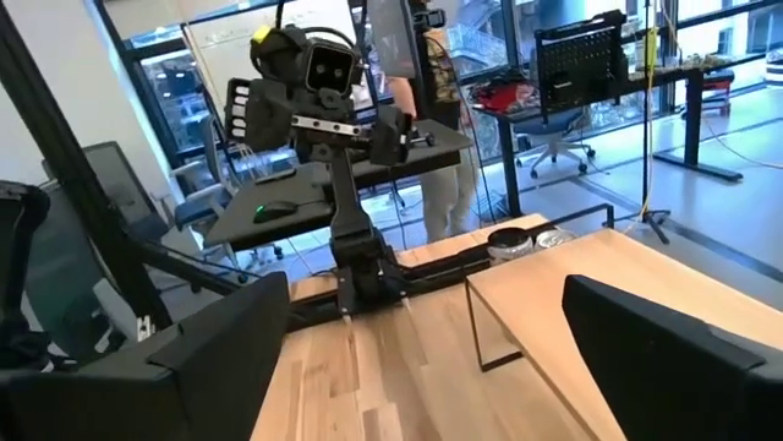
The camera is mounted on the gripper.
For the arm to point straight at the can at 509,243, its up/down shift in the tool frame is 6 in down.
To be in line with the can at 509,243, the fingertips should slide 5 in to the right.
